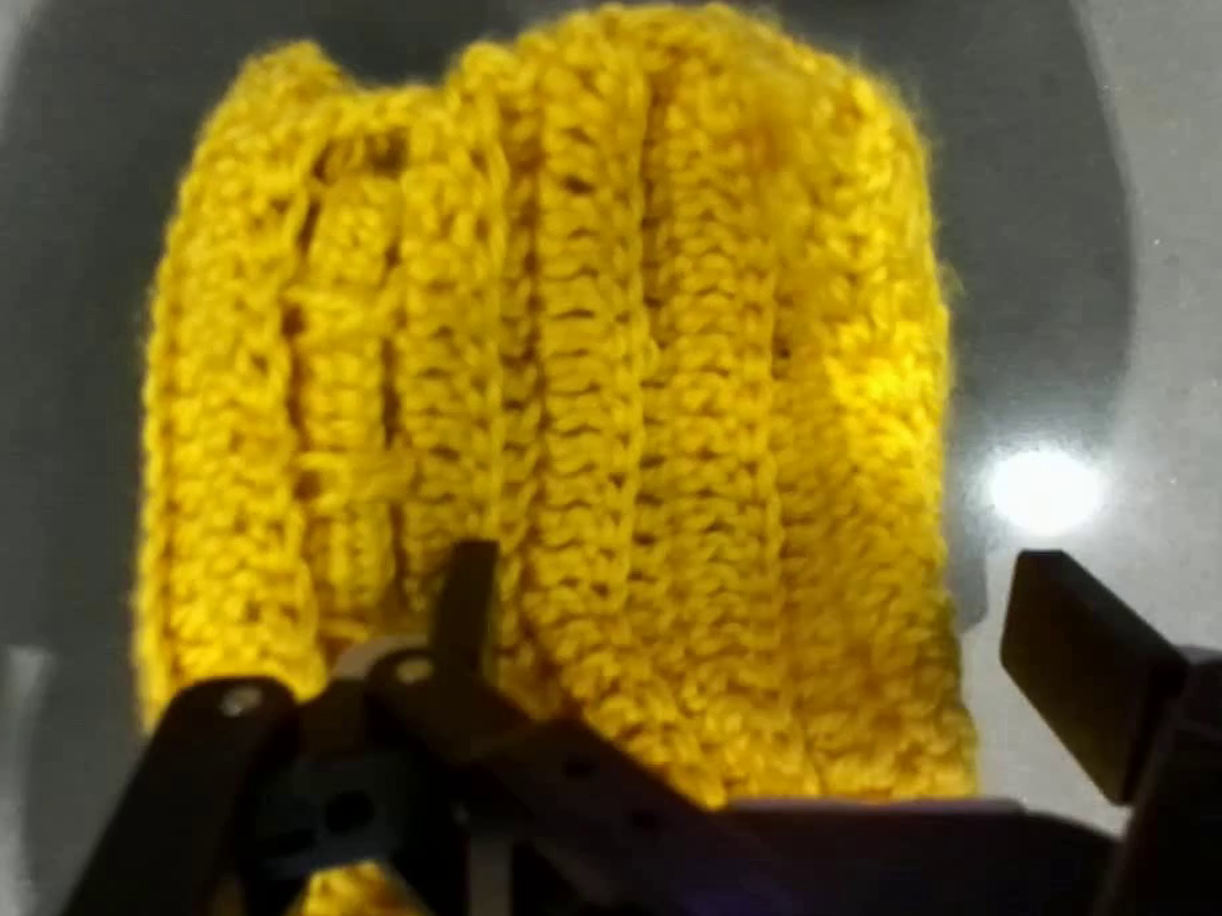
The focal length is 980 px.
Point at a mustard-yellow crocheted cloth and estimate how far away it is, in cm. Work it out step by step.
Location: (593, 403)
Endpoints: (143, 423), (947, 395)
Span in the image = sqrt((947 - 143)**2 + (423 - 395)**2) = 804 px
Actual span ~ 13.1 cm
Distance = focal length * actual span / span in the image = 980 * 13.1 / 804 = 16.0 cm
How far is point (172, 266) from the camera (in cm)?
15.6
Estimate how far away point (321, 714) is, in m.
0.12
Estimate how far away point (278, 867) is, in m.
0.11
